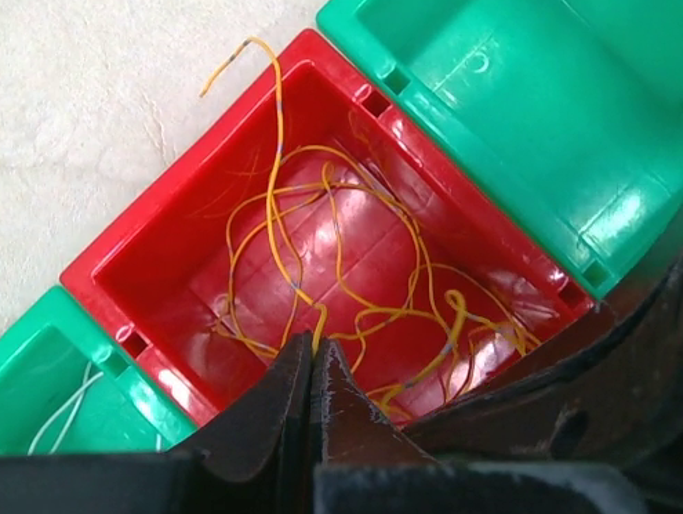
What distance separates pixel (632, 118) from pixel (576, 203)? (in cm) 5 centimetres
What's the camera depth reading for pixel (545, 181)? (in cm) 25 centimetres
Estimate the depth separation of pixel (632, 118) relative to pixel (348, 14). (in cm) 7 centimetres
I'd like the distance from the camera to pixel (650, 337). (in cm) 6 centimetres
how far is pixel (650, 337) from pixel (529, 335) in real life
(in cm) 19 centimetres
